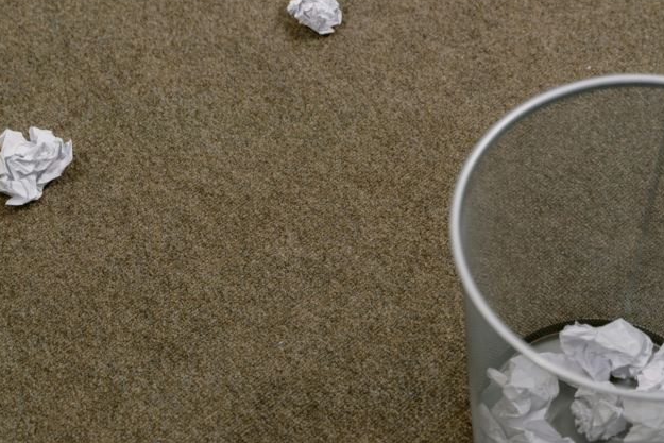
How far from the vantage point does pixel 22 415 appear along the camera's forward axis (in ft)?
3.42

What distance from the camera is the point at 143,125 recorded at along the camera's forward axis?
1250mm

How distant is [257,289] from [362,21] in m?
0.43

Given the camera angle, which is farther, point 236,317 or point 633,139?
point 236,317

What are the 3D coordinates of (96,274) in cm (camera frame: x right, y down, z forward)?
(-27, 6, 113)

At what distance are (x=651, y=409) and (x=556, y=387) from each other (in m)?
0.11

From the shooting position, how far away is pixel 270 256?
3.69 ft

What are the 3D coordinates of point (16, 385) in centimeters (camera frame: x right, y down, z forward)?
(-35, 18, 107)

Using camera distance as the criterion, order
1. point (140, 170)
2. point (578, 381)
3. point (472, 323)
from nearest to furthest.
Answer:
point (578, 381) < point (472, 323) < point (140, 170)

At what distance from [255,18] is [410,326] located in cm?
52

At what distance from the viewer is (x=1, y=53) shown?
1.35 metres

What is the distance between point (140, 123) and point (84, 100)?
91 millimetres

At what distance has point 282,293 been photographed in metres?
1.10

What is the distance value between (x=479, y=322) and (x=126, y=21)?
800mm

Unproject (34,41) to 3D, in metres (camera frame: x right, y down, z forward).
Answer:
(-0.41, -0.25, 1.35)

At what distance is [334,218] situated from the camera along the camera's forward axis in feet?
3.76

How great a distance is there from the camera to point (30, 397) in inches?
41.5

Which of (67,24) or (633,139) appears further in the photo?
(67,24)

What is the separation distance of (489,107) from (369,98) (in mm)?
153

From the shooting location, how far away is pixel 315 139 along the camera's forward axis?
121 cm

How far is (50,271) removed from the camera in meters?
1.14

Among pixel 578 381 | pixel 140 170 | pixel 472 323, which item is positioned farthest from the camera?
pixel 140 170

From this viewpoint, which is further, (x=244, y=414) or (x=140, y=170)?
(x=140, y=170)
